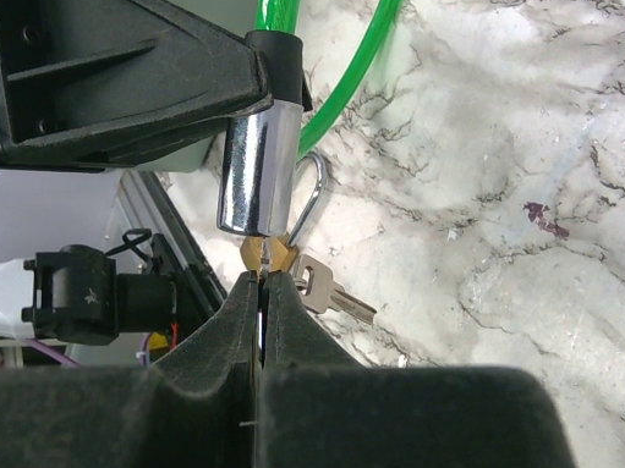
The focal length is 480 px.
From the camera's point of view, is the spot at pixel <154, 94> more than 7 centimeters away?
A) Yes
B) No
A) Yes
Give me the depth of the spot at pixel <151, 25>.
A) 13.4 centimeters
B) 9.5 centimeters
A) 13.4 centimeters
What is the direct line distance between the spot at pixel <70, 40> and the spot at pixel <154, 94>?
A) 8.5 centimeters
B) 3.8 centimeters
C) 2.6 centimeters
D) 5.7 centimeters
B) 3.8 centimeters
